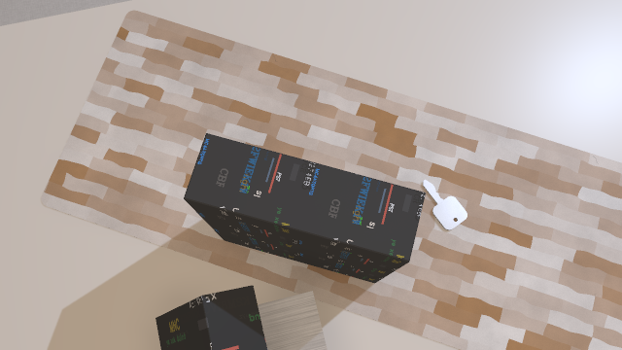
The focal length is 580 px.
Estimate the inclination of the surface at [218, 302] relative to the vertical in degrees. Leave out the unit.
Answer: 60
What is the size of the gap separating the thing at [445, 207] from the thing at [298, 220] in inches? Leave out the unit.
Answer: 2
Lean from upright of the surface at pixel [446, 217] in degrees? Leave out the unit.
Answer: 90
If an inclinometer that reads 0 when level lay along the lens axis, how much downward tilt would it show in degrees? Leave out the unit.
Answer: 75
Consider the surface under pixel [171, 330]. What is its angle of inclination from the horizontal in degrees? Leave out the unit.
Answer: 60
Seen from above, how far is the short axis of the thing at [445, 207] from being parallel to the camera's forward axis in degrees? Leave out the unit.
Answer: 54
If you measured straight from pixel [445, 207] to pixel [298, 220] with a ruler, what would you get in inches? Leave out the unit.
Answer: 9
